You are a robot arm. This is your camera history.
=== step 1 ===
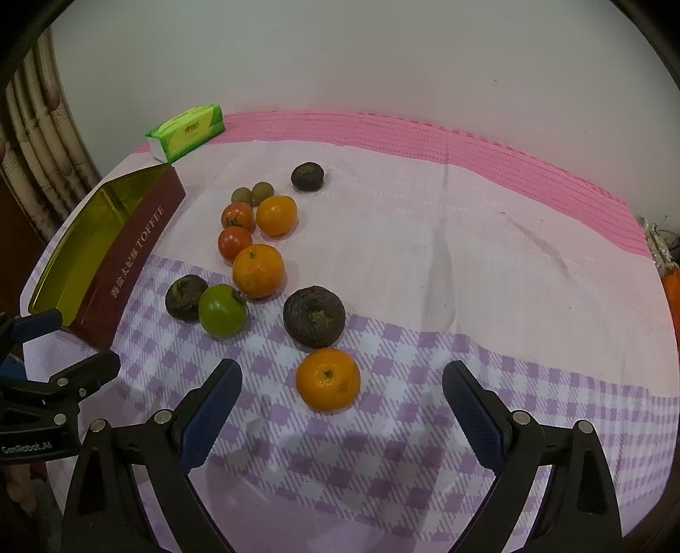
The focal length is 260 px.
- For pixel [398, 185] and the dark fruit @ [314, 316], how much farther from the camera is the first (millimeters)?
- Relative to the camera, pixel [398, 185] is deeper than the dark fruit @ [314, 316] by 109 millimetres.
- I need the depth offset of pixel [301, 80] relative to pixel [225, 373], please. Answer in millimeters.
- Relative to the camera, pixel [301, 80] is deeper than pixel [225, 373] by 280 millimetres.
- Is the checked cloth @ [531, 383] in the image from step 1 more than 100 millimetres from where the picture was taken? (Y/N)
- Y.
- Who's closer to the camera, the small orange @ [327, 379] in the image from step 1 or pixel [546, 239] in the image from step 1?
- For the small orange @ [327, 379] in the image from step 1 versus pixel [546, 239] in the image from step 1, closer to the camera is the small orange @ [327, 379] in the image from step 1.
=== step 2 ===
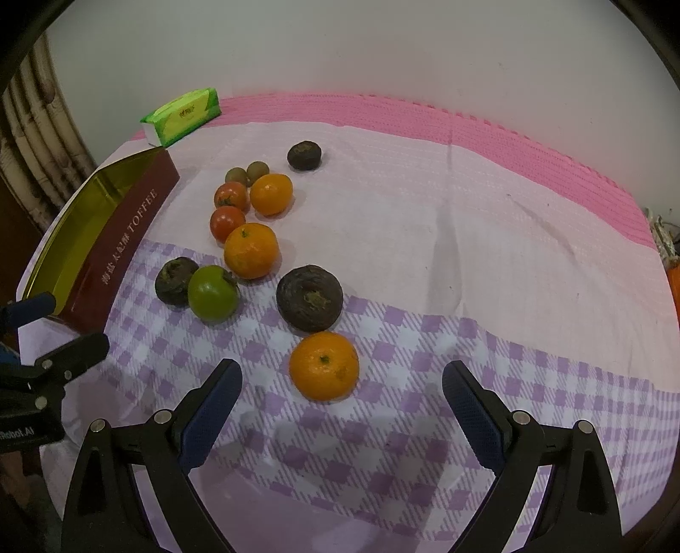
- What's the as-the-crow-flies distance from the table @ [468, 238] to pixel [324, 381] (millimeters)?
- The direct distance between the table @ [468, 238] and pixel [324, 381] works out to 163 millimetres.
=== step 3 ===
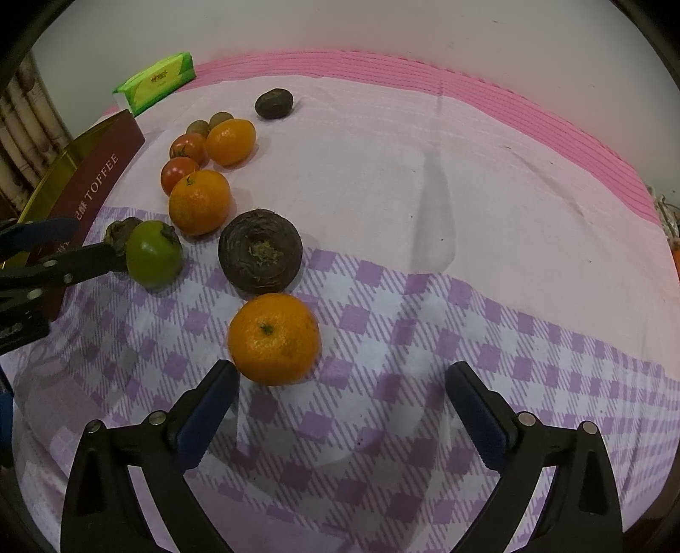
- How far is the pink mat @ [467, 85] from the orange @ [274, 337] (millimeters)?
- Straight-line distance, the pink mat @ [467, 85] to the orange @ [274, 337]: 394 millimetres.
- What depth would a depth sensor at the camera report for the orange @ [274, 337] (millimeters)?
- The depth of the orange @ [274, 337] is 92 millimetres.
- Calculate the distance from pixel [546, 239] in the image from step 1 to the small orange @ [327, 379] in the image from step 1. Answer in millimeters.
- Pixel [546, 239] in the image from step 1 and the small orange @ [327, 379] in the image from step 1 are 281 millimetres apart.
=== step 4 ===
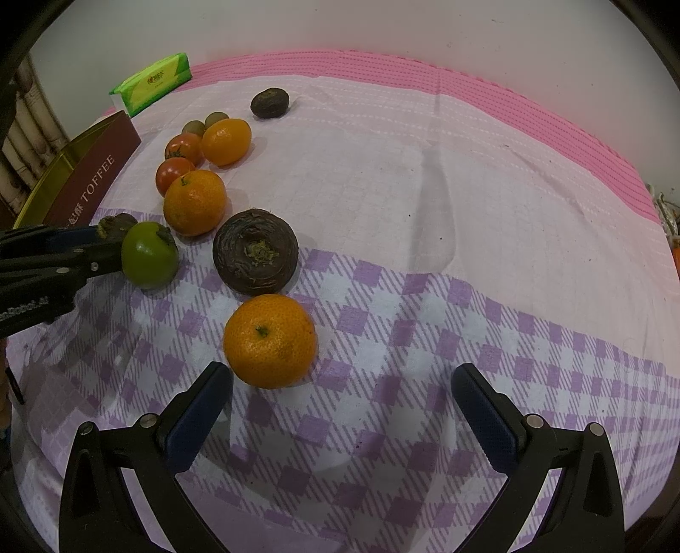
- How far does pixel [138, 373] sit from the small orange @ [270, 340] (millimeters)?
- Going straight from the small orange @ [270, 340] to pixel [138, 373] covers 92 millimetres.
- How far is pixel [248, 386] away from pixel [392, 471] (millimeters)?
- A straight line from pixel [248, 386] to pixel [392, 471] would be 74 millimetres long.
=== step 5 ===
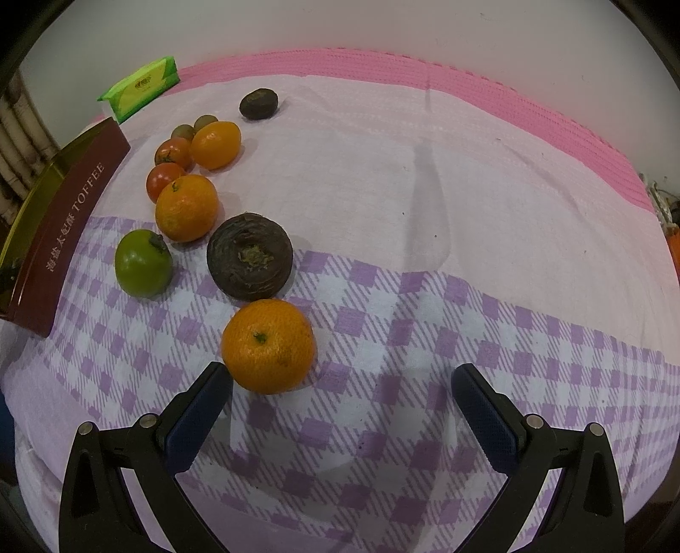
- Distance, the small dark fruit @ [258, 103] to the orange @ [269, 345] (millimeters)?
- The distance of the small dark fruit @ [258, 103] from the orange @ [269, 345] is about 207 millimetres.
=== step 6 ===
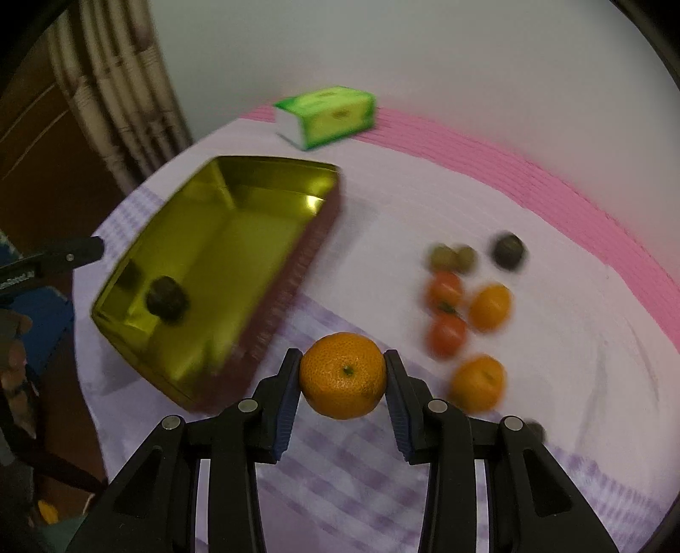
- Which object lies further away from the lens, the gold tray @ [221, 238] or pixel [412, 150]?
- Of the gold tray @ [221, 238] and pixel [412, 150], the camera is farther from pixel [412, 150].
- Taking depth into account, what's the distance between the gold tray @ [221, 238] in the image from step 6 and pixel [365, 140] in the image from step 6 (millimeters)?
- The gold tray @ [221, 238] in the image from step 6 and pixel [365, 140] in the image from step 6 are 252 millimetres apart.
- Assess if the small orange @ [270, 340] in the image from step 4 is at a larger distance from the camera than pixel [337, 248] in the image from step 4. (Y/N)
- N.
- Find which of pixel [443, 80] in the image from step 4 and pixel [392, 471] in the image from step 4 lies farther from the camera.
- Between pixel [443, 80] in the image from step 4 and pixel [392, 471] in the image from step 4, the more distant from the lens is pixel [443, 80] in the image from step 4.
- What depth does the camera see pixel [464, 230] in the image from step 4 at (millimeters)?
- The range from the camera to pixel [464, 230] in the image from step 4 is 140 millimetres.
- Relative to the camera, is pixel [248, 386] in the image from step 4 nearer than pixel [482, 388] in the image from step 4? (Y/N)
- N.
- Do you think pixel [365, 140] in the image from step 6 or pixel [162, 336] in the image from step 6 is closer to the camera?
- Depth-wise, of pixel [365, 140] in the image from step 6 and pixel [162, 336] in the image from step 6, the nearer is pixel [162, 336] in the image from step 6.
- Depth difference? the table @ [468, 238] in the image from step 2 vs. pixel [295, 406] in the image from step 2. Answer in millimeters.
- Taking pixel [295, 406] in the image from step 2 as the reference, the table @ [468, 238] in the image from step 2 is farther away by 57 millimetres.
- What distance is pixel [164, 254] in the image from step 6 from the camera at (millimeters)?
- From the lens, pixel [164, 254] in the image from step 6 is about 248 millimetres away.
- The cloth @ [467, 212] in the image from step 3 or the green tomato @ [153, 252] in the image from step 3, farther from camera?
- From the camera's viewpoint, the farther of the cloth @ [467, 212] in the image from step 3 and the green tomato @ [153, 252] in the image from step 3 is the cloth.
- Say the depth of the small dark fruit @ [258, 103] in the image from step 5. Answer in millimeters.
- The small dark fruit @ [258, 103] in the image from step 5 appears at a camera distance of 177 millimetres.
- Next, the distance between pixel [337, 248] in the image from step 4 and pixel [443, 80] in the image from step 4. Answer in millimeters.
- Pixel [337, 248] in the image from step 4 and pixel [443, 80] in the image from step 4 are 312 millimetres apart.
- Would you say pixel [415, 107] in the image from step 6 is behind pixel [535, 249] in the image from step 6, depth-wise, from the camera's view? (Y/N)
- Y.
